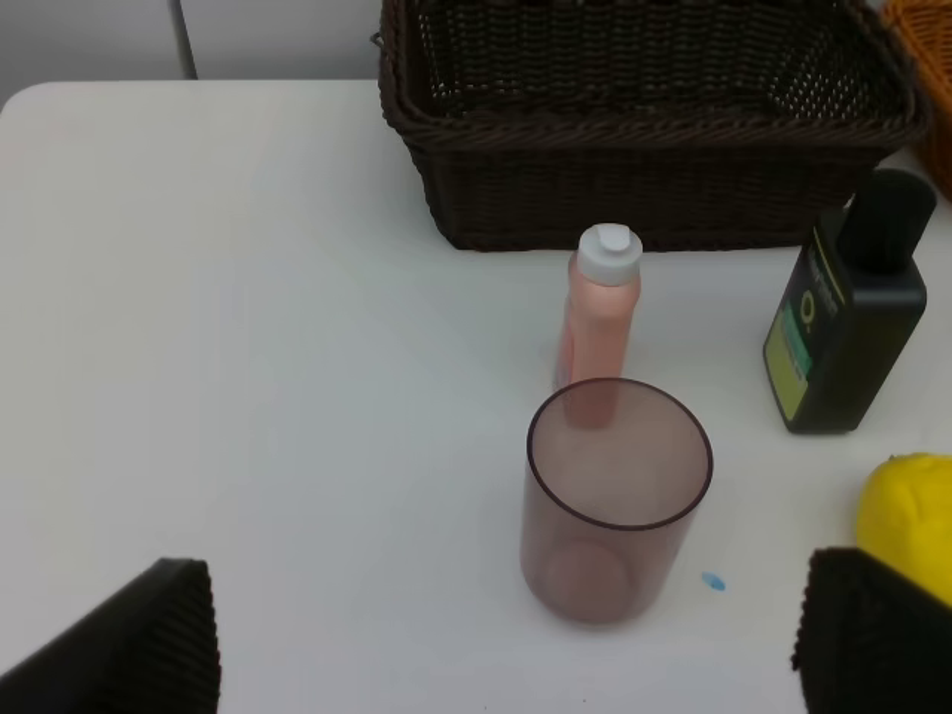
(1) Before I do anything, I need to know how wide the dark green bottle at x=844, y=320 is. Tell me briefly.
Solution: Approximately 2.6in.
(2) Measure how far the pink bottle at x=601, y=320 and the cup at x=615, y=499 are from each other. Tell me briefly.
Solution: Straight line: 3.2in.
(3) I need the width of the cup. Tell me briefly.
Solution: About 2.6in, judging by the image.
